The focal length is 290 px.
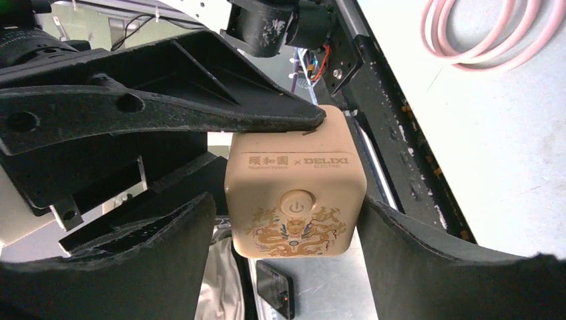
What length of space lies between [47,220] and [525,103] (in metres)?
0.319

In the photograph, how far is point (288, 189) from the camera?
11.0 cm

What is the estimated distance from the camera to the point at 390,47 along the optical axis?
333mm

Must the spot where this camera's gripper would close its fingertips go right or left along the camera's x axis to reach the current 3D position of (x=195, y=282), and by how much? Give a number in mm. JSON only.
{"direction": "left", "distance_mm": 36}

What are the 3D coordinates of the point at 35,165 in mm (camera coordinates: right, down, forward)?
(-101, 2, 115)

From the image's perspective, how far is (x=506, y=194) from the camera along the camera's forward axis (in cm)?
23.1

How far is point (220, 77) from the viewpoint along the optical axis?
0.142 m

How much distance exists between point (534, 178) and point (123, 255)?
0.269 m

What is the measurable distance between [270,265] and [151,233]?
0.580m

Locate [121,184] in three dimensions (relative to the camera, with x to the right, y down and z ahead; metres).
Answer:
(-0.094, 0.014, 0.164)

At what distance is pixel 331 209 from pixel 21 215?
5.54 inches

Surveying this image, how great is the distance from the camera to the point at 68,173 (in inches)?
5.00

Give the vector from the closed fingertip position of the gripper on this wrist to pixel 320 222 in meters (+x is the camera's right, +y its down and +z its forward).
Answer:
(0.016, 0.009, -0.027)

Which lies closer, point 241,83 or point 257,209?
point 257,209

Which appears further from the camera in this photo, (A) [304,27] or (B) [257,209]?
(A) [304,27]

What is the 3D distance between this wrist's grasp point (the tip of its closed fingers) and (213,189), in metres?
0.050

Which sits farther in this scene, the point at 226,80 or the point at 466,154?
the point at 466,154

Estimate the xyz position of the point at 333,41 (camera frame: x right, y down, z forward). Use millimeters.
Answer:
(69, -171, 410)

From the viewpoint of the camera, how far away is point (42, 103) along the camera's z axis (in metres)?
0.094

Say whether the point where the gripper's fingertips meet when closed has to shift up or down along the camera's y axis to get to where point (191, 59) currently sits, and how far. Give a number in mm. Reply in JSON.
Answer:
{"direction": "up", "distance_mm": 65}

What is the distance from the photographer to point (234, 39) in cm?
36.5

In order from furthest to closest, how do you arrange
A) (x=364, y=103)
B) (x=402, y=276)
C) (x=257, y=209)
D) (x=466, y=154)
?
(x=364, y=103) → (x=466, y=154) → (x=257, y=209) → (x=402, y=276)

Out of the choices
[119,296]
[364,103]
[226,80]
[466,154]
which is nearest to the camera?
[119,296]

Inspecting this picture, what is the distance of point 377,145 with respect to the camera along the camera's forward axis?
13.90 inches

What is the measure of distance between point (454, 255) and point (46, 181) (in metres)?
0.151

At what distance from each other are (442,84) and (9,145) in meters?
0.312

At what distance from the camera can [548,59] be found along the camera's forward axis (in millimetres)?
205
